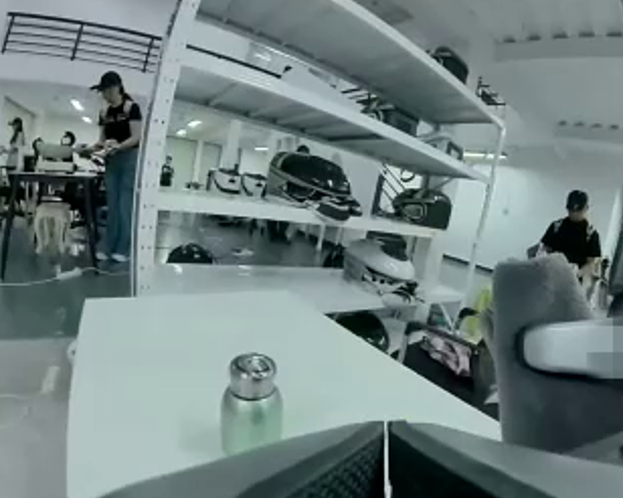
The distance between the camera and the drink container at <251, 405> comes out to 13 inches.
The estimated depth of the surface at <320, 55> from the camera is 62 inches.
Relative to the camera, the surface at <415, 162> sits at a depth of 72 inches.
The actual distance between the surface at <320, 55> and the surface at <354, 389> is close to 67 inches.
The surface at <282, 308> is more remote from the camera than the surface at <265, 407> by 22 inches.
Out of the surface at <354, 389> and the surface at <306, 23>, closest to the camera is the surface at <354, 389>.
